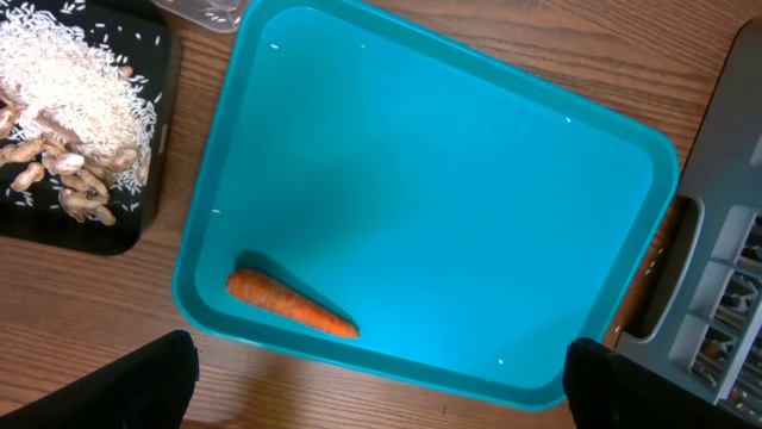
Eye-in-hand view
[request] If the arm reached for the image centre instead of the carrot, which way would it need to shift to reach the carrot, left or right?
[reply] Left
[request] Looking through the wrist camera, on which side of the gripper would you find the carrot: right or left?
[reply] Left
